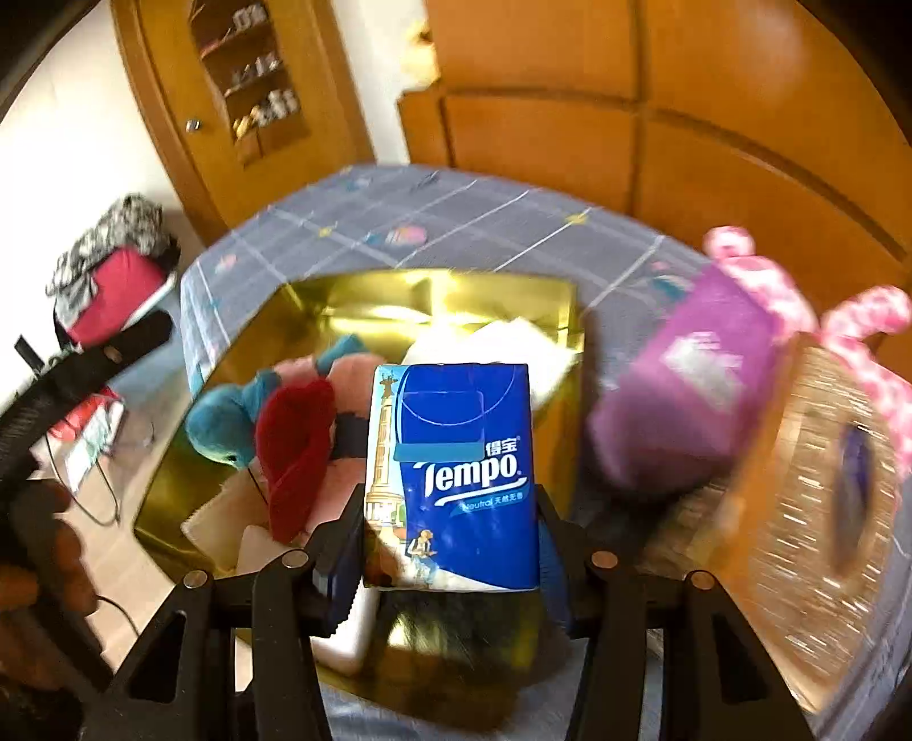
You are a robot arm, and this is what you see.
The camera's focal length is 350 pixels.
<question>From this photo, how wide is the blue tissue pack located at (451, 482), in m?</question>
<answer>0.051 metres</answer>
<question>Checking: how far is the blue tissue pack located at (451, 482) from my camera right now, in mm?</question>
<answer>101 millimetres</answer>
